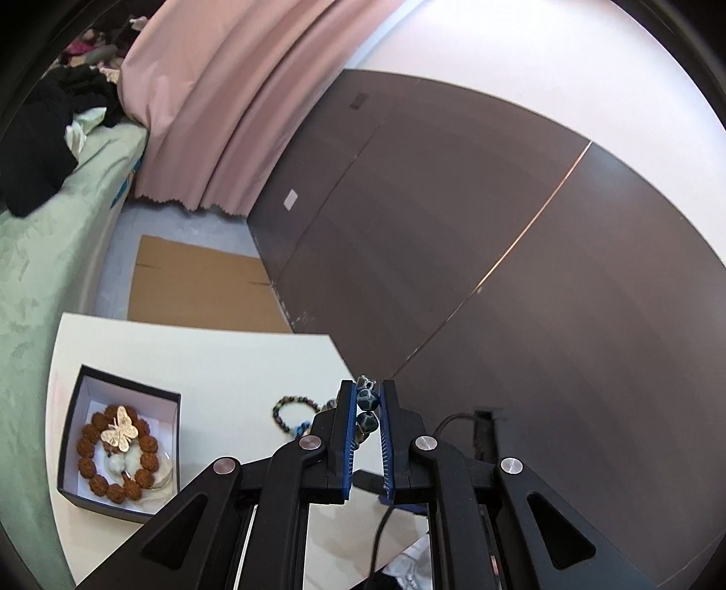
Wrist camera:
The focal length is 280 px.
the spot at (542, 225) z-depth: 22.2 inches
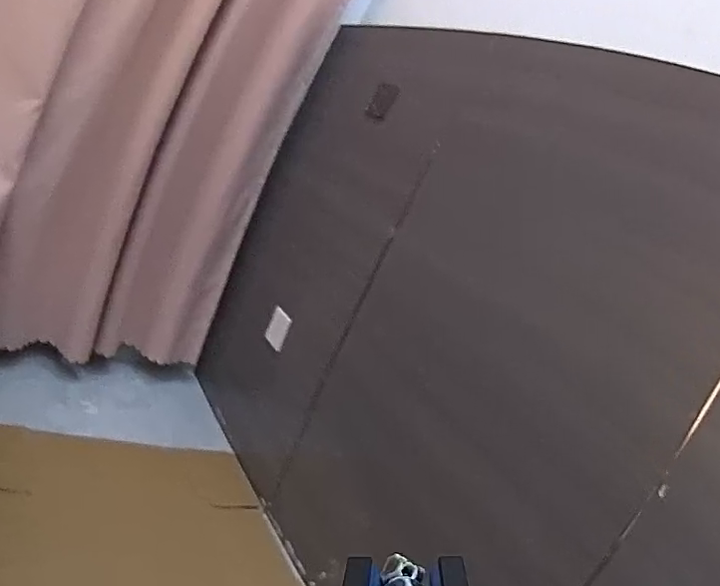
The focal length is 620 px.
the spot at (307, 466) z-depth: 50.1 inches
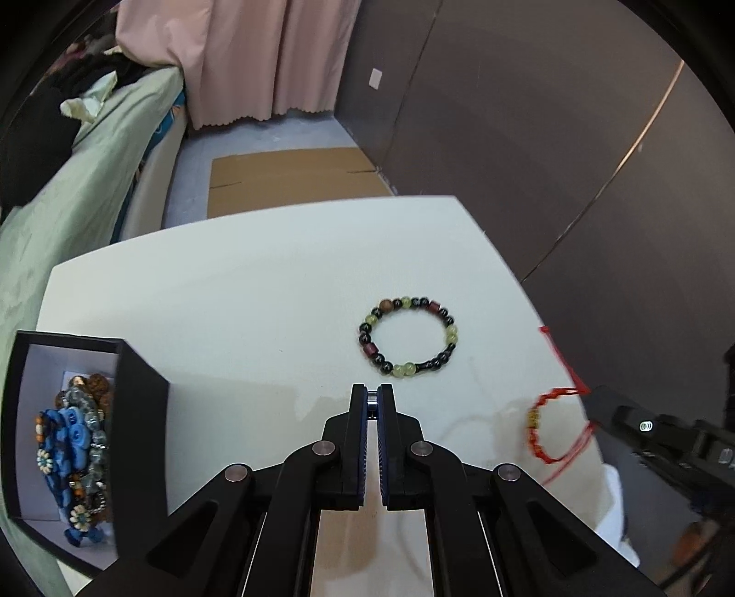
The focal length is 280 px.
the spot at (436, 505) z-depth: 2.2 inches
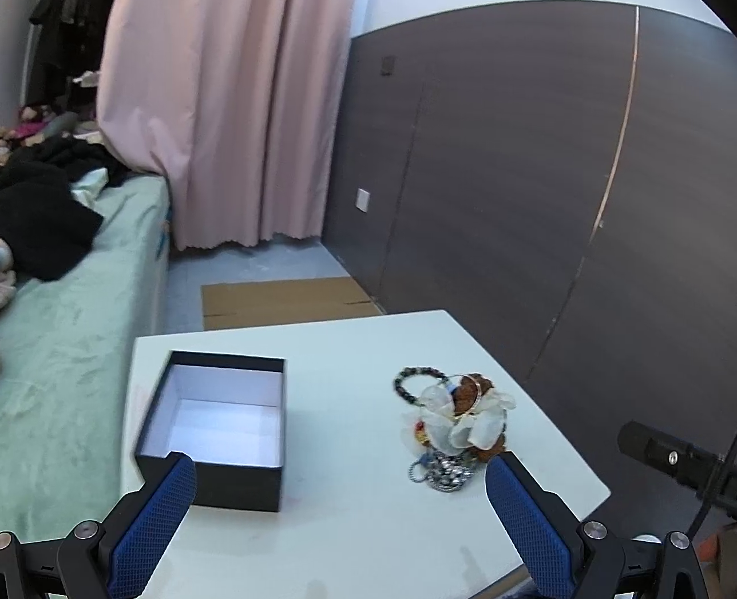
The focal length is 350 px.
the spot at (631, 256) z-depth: 21.1 inches
